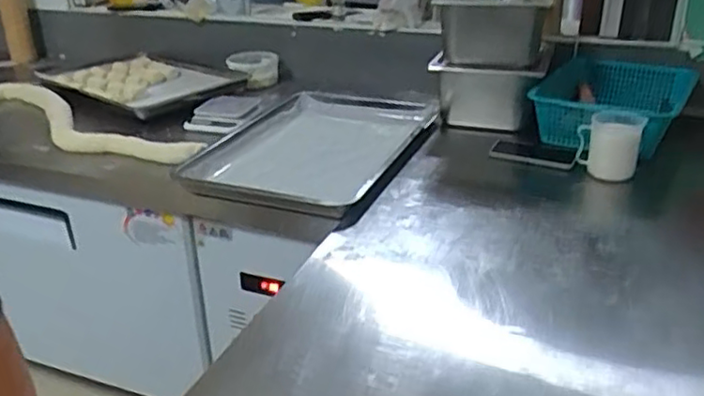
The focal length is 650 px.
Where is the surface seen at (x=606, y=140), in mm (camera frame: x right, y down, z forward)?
(469, -106, 1196)

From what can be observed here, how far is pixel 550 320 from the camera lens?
0.934m

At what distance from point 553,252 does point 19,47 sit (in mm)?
2075

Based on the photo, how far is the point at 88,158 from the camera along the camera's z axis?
148.4cm

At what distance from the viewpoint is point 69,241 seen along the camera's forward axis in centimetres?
147.2

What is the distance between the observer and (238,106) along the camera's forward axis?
161.9 centimetres

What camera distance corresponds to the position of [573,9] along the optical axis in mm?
2088

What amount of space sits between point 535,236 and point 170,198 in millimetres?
714

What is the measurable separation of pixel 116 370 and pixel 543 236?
1089 millimetres

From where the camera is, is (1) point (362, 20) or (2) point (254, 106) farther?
(1) point (362, 20)

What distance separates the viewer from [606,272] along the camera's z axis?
92.6cm

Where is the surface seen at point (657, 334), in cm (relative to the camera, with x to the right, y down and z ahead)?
(42.3, 18.9, 90.0)

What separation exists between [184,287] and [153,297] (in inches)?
3.53

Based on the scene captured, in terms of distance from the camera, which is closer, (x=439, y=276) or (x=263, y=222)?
(x=439, y=276)

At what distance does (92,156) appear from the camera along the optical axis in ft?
4.850

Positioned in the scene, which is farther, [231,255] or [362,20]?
[362,20]

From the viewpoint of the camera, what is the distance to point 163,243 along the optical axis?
138.3 centimetres

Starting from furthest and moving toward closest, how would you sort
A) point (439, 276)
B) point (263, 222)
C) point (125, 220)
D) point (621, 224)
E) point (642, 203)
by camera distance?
point (642, 203)
point (125, 220)
point (263, 222)
point (621, 224)
point (439, 276)

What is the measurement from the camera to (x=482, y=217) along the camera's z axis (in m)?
1.072

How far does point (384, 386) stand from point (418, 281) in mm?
270

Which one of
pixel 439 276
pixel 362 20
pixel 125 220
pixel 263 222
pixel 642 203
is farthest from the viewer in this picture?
pixel 362 20

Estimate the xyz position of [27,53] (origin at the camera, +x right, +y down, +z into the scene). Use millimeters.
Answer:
(-1158, -514, 2321)

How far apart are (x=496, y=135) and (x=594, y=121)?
27.3 cm
